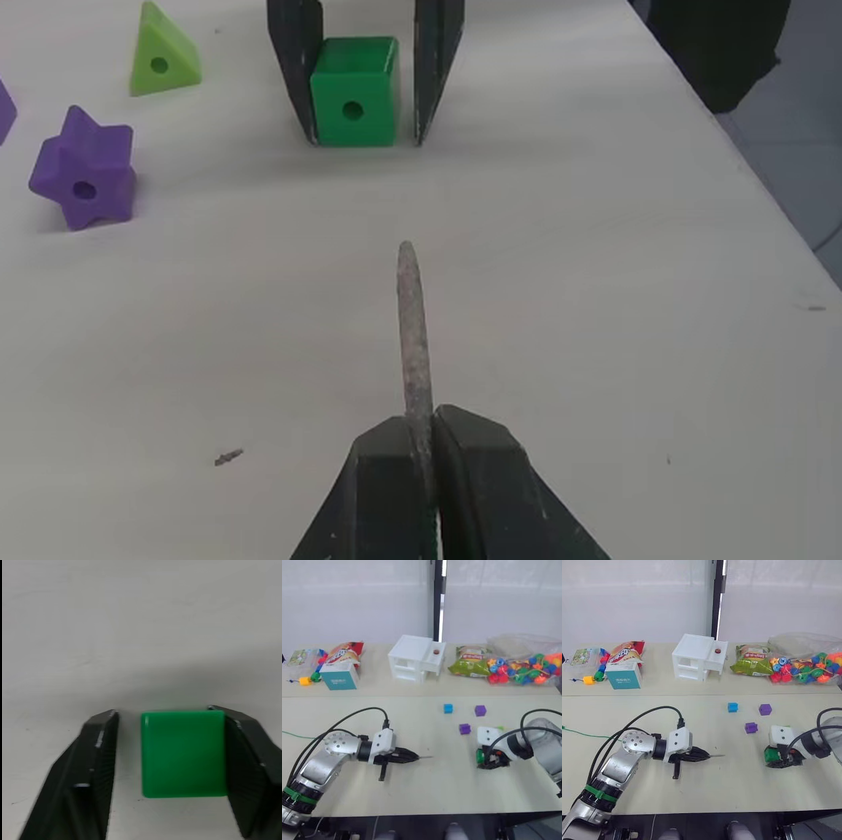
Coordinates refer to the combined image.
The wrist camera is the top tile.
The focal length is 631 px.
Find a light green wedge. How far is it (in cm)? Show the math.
Location: (162, 51)
Opposite edges: (136, 48), (196, 48)
Size in the image = 196 - 136 = 60 px
Physical size ≈ 2.8 cm
Depth = focal length × physical size / size in the image = 631 × 2.8 / 60 = 29.4 cm
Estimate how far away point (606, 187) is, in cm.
20.9
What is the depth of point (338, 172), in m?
0.228
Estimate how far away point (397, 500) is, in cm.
7.3
